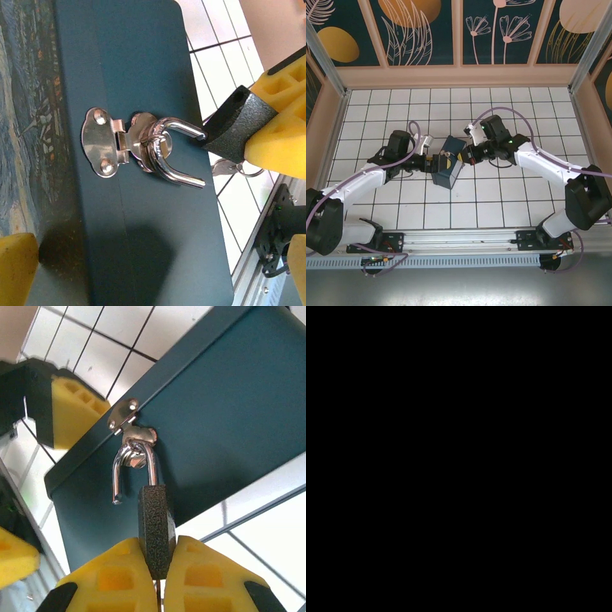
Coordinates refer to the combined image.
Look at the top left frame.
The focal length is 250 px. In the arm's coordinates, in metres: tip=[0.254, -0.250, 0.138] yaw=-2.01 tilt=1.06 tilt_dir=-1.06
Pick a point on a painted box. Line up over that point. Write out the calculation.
Painted box: at (129, 51)
Where the gripper would land: (163, 246)
Error right in the picture ≈ -0.022 m
Error up in the picture ≈ 0.073 m
Picture right, in the arm's axes = (cos(yaw), sin(yaw)) = (cos(-2.01), sin(-2.01)) = (-0.425, -0.905)
Picture up, in the arm's axes = (-sin(yaw), cos(yaw)) = (0.905, -0.425)
Move = error right × picture right + error up × picture up = -0.022 × (-0.425, -0.905) + 0.073 × (0.905, -0.425) = (0.075, -0.011) m
New position = tip + move = (0.254, -0.250) + (0.075, -0.011) = (0.329, -0.261) m
Length of the move = √(0.075² + (-0.011)²) = 0.076 m
Already lined up (within 0.02 m)? 0.076 ≥ 0.02, so no
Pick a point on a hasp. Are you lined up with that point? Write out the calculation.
Hasp: at (103, 149)
Where the gripper would land: (163, 246)
Error right in the picture ≈ -0.031 m
Error up in the picture ≈ 0.030 m
Picture right, in the arm's axes = (cos(yaw), sin(yaw)) = (cos(-2.01), sin(-2.01)) = (-0.425, -0.905)
Picture up, in the arm's axes = (-sin(yaw), cos(yaw)) = (0.905, -0.425)
Move = error right × picture right + error up × picture up = -0.031 × (-0.425, -0.905) + 0.030 × (0.905, -0.425) = (0.040, 0.015) m
New position = tip + move = (0.254, -0.250) + (0.040, 0.015) = (0.294, -0.235) m
Length of the move = √(0.040² + 0.015²) = 0.043 m
Lined up (within 0.02 m)? 0.043 ≥ 0.02, so no
